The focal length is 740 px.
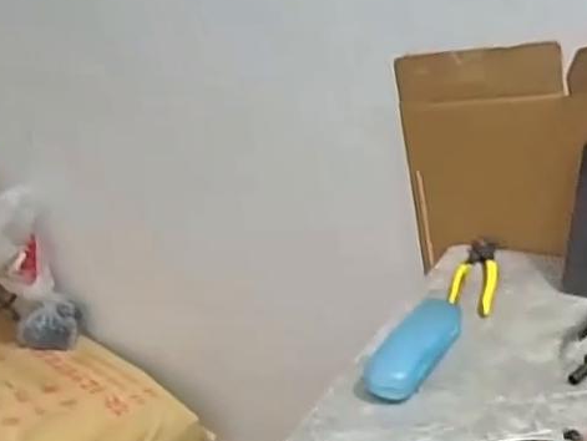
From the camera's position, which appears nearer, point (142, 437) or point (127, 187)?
point (142, 437)

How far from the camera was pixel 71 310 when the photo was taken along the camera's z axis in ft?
4.792

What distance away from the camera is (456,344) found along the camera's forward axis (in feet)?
2.439

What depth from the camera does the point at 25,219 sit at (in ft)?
4.817

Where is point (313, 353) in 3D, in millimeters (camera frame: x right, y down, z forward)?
(45, 299, 1672)

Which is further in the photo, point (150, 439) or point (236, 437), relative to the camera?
point (236, 437)

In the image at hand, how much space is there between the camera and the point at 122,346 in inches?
64.16

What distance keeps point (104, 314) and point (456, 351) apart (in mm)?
1046

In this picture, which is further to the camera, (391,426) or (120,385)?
(120,385)

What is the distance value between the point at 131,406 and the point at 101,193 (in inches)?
19.50

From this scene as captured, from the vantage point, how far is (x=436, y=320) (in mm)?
755

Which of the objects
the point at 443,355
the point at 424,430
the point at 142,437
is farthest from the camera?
the point at 142,437

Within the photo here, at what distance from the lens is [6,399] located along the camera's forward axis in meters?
1.200

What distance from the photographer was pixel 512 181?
944 mm

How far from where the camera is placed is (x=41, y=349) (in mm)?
1440

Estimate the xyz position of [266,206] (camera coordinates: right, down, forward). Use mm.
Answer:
(-58, -30, 1569)

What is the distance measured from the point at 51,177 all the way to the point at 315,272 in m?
0.579

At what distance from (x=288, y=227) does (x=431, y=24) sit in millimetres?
542

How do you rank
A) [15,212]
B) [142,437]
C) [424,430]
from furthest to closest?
[15,212]
[142,437]
[424,430]

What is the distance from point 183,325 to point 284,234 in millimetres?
318

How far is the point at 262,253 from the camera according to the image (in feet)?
5.442

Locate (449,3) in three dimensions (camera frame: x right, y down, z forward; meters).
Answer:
(0.238, -0.333, 1.142)

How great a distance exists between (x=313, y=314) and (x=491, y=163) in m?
0.793
